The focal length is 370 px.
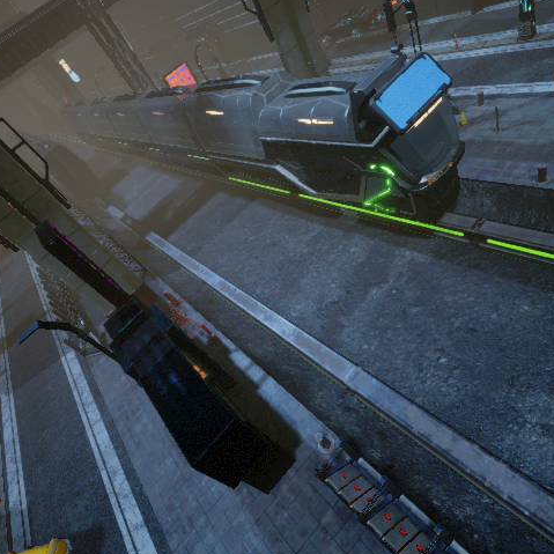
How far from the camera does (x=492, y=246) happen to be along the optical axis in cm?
1220

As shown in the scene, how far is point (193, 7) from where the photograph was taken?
4334cm

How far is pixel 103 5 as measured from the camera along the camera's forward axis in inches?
1199

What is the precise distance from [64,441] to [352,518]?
457 inches

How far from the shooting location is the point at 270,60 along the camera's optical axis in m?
37.5

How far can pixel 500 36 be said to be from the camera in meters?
19.5

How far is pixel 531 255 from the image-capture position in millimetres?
11353

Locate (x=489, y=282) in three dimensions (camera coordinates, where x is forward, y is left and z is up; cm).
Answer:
(1160, -671, -21)

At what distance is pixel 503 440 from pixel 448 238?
23.4ft

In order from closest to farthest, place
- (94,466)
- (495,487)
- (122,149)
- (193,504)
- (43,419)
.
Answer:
(495,487) → (193,504) → (94,466) → (43,419) → (122,149)

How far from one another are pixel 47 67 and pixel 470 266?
65.3 m

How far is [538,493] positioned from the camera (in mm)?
7178

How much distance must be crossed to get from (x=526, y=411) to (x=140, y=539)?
1068cm

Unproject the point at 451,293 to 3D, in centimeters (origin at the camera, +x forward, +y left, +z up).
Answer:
(1197, -568, -55)

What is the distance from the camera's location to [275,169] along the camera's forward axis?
17.3 meters

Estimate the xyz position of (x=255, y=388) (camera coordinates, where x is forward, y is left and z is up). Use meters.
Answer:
(11.64, 0.69, -3.55)

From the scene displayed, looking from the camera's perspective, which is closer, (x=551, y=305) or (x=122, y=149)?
(x=551, y=305)

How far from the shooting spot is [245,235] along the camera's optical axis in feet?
65.9

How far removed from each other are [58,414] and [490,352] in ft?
53.7

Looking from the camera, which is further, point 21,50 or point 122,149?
point 122,149

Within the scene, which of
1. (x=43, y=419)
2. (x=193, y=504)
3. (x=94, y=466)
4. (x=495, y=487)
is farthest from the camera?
(x=43, y=419)

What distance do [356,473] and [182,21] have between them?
5396 centimetres

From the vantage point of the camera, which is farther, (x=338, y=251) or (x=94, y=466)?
(x=338, y=251)
